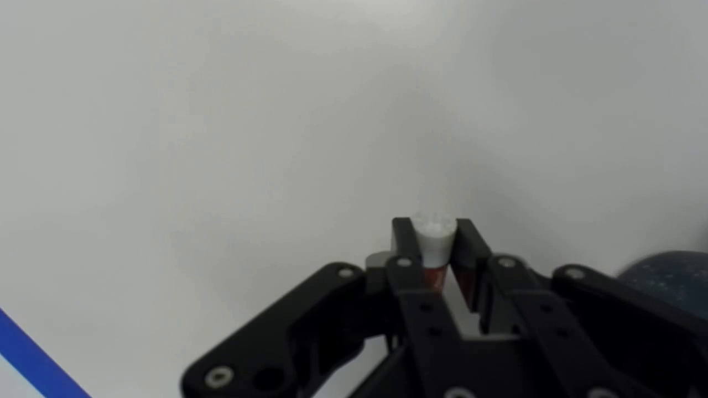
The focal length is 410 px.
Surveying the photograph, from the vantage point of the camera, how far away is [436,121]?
0.750 feet

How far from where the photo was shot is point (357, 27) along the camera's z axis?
22.6 centimetres

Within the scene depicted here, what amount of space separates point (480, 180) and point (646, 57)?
0.352 feet

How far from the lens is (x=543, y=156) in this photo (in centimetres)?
22.7

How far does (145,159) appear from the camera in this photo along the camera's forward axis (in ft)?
0.799

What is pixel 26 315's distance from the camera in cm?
26.2

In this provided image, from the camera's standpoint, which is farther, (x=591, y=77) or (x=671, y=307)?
(x=591, y=77)

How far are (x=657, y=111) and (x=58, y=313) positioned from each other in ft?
1.233

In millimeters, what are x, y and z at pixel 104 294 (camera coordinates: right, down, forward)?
(-159, 59, 256)

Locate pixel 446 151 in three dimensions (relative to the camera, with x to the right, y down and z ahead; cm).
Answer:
(5.1, -2.8, 23.0)

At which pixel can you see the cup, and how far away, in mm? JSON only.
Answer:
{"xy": [671, 279], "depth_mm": 202}

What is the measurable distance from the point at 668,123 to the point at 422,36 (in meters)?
0.141

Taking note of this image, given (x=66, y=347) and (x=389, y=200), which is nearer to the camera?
(x=389, y=200)

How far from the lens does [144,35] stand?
235 mm

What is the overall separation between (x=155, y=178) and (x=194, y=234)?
1.61 inches

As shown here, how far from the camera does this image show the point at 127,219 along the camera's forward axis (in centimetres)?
24.9

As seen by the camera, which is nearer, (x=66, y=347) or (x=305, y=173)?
(x=305, y=173)

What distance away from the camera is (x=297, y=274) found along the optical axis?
0.245 metres
